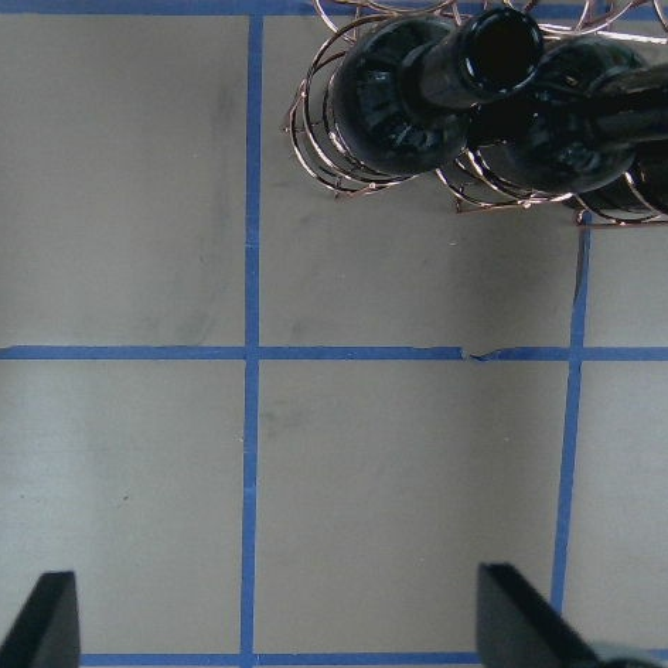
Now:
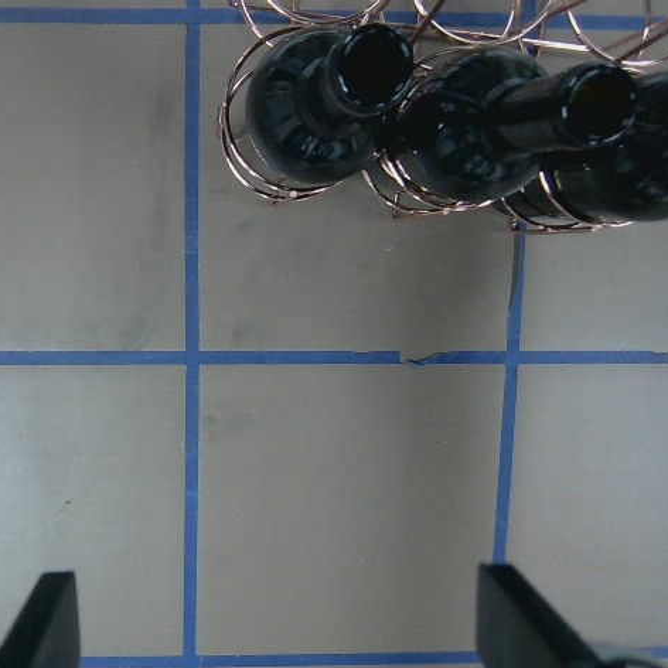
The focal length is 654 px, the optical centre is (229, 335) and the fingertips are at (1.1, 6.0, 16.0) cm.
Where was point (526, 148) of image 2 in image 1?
[627, 138]
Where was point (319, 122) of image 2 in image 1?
[413, 111]
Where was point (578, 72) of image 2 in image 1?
out of view
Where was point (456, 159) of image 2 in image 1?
[548, 149]
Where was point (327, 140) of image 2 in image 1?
[422, 128]
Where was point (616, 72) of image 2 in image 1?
out of view
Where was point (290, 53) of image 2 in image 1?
[381, 43]
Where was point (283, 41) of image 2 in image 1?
[371, 32]
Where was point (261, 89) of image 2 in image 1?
[351, 79]
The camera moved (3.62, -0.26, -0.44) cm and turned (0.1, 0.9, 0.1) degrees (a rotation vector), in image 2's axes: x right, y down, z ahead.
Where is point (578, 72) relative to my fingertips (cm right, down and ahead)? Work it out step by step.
In image 1: out of view, so can't triangulate
Depth by eye ≈ 21.8 cm
Right of the camera = (x − centre x) × depth / focal length = (578 − 229) × 21.8 / 654 = 11.6 cm
Down from the camera = (y − centre y) × depth / focal length = (72 − 335) × 21.8 / 654 = -8.8 cm
From the fingertips = (right, down, depth) − fingertips = (11.6, -8.8, 21.8) − (1.1, 6.0, 16.0) = (10.5, -14.8, 5.8) cm
Would the fingertips close on that exact spot? no
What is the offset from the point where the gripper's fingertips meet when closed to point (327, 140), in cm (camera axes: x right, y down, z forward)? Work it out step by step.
In image 1: (422, 128)
Lens distortion: small
With the camera's turn undone = (422, 128) rotated by (-0.1, -0.9, -0.1) degrees = (410, 130)
Parallax in x = 410 − 327 = 83 px
Pixels from centre = 410 − 229 = 181 px
Depth = (focal length × move right − pixels from centre × move ahead) / parallax = (654 × 3.62 − 181 × (-0.44)) / 83 = (2367.48 − (-79.64)) / 83 = 2447.12 / 83 = 29.5 cm
Right of the camera = (x − centre x) × depth / focal length = (327 − 229) × 29.5 / 654 = 4.4 cm
Down from the camera = (y − centre y) × depth / focal length = (140 − 335) × 29.5 / 654 = -8.8 cm
From the fingertips = (right, down, depth) − fingertips = (4.4, -8.8, 29.5) − (1.1, 6.0, 16.0) = (3.3, -14.8, 13.5) cm
Would the fingertips close on that exact spot? no
